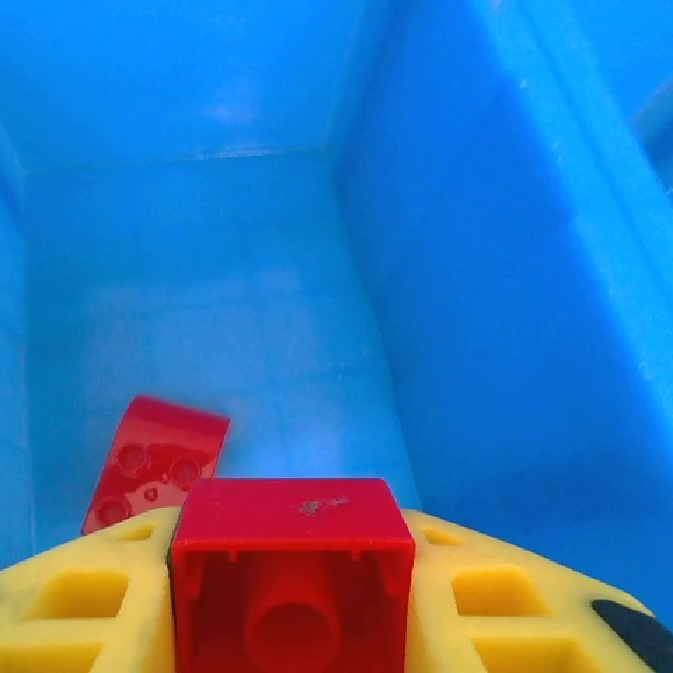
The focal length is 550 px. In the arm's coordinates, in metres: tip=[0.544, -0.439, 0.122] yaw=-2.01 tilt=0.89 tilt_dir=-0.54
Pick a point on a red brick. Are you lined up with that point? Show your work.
Red brick: pixel (292, 554)
Where the gripper would land if it went straight down: (288, 544)
Offset right in the image ≈ -0.002 m
Offset up in the image ≈ -0.003 m
Image right, in the arm's axes = (cos(yaw), sin(yaw)) = (cos(-2.01), sin(-2.01)) = (-0.425, -0.905)
Image up, in the arm's axes = (-sin(yaw), cos(yaw)) = (0.905, -0.425)
Move = offset right × image right + offset up × image up = -0.002 × (-0.425, -0.905) + (-0.003) × (0.905, -0.425) = (-0.002, 0.003) m
Goal = tip + move = (0.544, -0.439) + (-0.002, 0.003) = (0.542, -0.436) m
Distance to move = √((-0.002)² + 0.003²) = 0.004 m
Lined up (within 0.02 m)? 0.004 < 0.02, so yes
